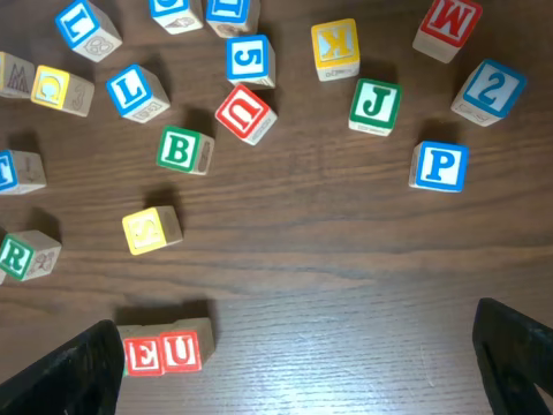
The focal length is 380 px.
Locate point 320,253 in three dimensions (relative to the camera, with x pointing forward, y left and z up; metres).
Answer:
(0.288, -0.034, -0.035)

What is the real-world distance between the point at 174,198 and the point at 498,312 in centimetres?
26.5

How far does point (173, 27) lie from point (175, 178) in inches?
4.65

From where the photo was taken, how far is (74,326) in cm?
33.2

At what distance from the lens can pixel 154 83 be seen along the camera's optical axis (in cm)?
29.3

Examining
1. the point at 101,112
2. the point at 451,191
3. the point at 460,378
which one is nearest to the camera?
the point at 451,191

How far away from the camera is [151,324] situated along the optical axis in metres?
0.318

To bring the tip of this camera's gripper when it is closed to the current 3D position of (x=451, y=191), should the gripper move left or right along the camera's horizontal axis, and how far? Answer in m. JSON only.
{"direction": "right", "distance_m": 0.113}

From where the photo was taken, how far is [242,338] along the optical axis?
30.3 centimetres

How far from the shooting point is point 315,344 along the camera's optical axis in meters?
0.292

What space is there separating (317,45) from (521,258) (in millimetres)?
208

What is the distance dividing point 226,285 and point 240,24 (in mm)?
197

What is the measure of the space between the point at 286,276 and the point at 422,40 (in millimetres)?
197

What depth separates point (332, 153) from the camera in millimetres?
284

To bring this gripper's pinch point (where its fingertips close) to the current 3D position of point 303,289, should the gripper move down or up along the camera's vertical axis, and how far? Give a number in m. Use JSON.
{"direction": "down", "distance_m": 0.030}

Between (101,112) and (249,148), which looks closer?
(249,148)

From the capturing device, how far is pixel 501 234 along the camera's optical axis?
0.861ft

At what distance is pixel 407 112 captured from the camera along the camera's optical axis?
27.2 centimetres

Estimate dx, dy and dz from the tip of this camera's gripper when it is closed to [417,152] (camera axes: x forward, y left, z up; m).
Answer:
(0.155, -0.093, 0.071)

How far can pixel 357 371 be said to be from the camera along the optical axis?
286 millimetres

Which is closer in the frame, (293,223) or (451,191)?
(451,191)

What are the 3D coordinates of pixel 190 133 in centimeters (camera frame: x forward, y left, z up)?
(27.3, 6.2, 5.4)

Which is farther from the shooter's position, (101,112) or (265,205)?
(101,112)

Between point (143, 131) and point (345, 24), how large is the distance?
180mm

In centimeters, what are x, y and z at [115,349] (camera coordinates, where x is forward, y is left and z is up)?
(9.6, 4.1, -3.6)

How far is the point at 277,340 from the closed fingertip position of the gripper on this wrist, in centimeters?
21.5

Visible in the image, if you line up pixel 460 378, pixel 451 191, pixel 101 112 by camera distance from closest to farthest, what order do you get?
pixel 451 191 → pixel 460 378 → pixel 101 112
